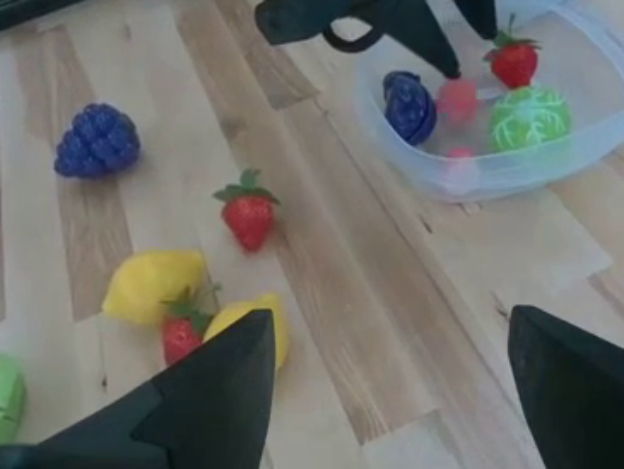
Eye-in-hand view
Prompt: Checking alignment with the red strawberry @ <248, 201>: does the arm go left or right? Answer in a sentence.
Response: The lateral correction needed for the red strawberry @ <248, 201> is to the left.

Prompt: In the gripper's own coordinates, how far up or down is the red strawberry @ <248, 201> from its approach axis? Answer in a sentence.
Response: The up/down move of the end effector in its own frame that lines it up with the red strawberry @ <248, 201> is 49 mm down.

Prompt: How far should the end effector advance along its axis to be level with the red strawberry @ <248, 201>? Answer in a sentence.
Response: Projected onto the approach axis, the distance from the fingertips to the red strawberry @ <248, 201> comes to 239 mm.

